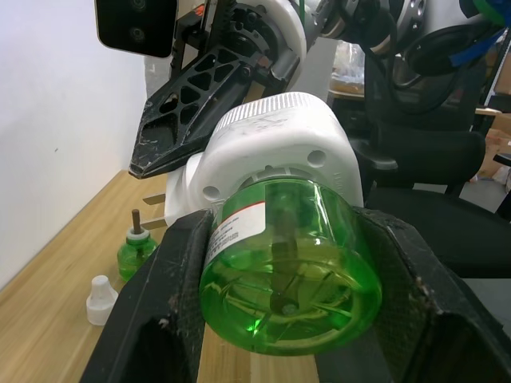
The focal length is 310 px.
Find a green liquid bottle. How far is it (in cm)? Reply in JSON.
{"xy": [290, 282], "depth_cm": 7.1}
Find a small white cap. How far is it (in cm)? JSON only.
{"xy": [101, 299], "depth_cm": 31.1}
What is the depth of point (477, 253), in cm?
83.0
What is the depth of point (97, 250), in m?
0.42
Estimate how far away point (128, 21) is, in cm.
12.9
